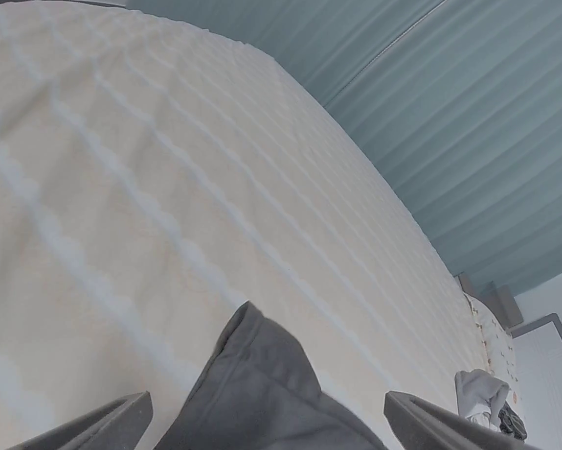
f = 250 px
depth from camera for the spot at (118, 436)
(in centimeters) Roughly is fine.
The camera is separated from the spot at (118, 436) by 5 centimeters.
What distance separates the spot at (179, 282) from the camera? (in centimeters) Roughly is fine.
The distance from the camera to the spot at (179, 282) is 17 centimeters.
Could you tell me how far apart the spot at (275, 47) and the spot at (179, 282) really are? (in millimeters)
distance from the spot at (275, 47) to the spot at (179, 282) is roughly 1526 millimeters
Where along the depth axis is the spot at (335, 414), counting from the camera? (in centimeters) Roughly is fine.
The spot at (335, 414) is at a depth of 18 centimeters.
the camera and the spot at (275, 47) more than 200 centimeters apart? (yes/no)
no
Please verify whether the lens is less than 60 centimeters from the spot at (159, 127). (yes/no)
yes
